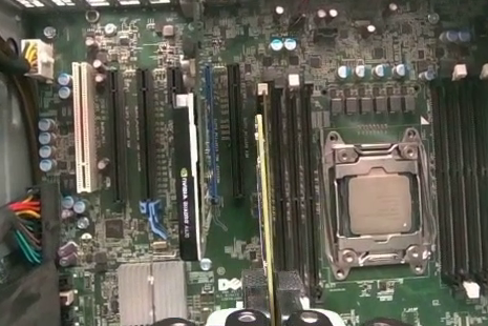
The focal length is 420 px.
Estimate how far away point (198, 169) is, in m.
0.221
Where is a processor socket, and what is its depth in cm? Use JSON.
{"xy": [378, 202], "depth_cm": 28.5}
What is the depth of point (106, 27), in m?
0.286
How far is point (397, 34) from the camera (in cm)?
29.6
